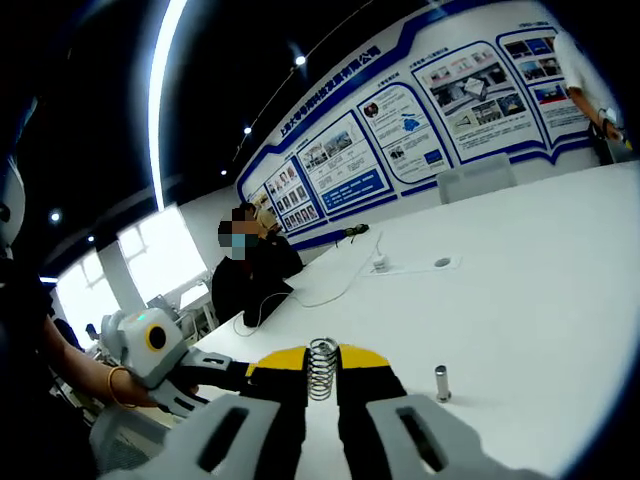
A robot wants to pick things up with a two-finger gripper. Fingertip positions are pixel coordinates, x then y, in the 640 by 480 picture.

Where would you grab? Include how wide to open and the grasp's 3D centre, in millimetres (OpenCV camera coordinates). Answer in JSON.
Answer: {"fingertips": [[429, 393], [456, 377]], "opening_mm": 32, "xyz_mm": [122, 141, 154]}

